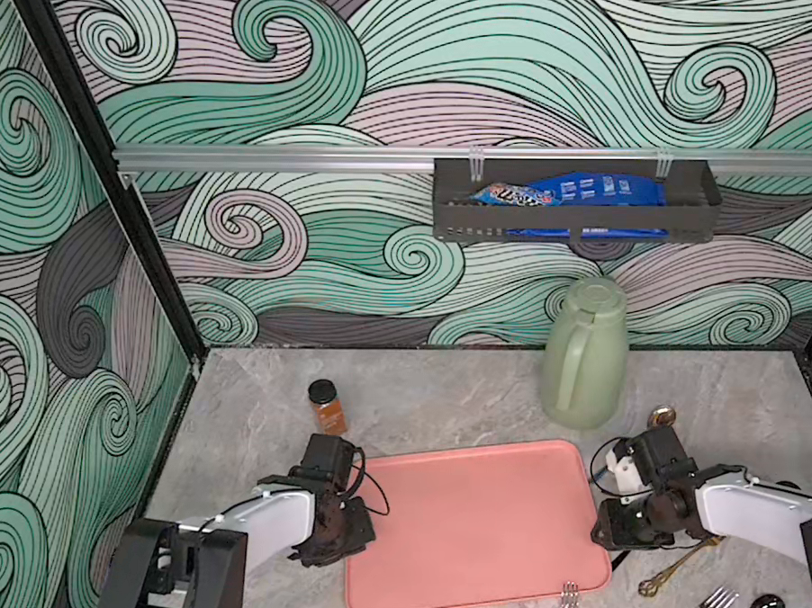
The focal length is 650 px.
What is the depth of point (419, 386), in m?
1.192
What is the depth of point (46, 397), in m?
0.851
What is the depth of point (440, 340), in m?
1.265
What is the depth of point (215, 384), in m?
1.183
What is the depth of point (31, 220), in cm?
83.7
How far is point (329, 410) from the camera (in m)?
1.041
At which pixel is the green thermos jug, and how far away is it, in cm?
(585, 350), 94.9 cm
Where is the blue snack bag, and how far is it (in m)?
(570, 189), 0.943 m
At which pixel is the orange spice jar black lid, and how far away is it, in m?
(322, 391), 1.040 m
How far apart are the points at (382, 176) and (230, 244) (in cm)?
30.0
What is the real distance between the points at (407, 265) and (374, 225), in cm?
9.7
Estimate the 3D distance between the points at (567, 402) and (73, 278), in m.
0.726
